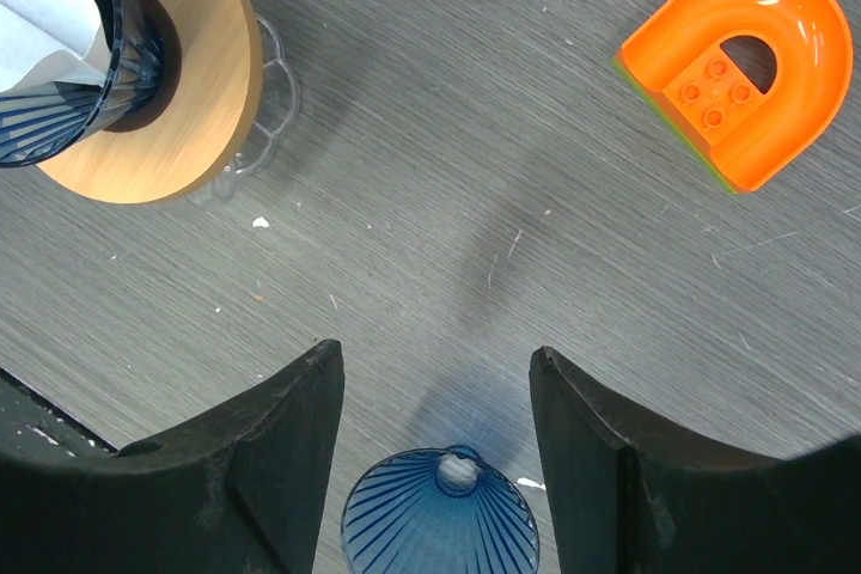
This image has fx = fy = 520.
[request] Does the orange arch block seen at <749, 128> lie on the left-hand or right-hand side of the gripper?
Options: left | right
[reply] right
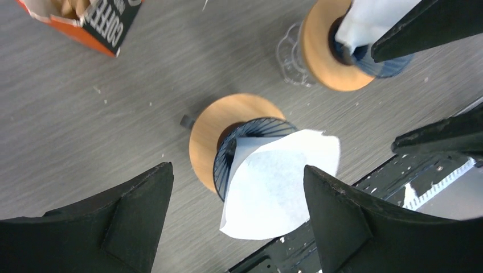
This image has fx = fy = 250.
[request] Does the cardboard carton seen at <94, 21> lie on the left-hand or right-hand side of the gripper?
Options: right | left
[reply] left
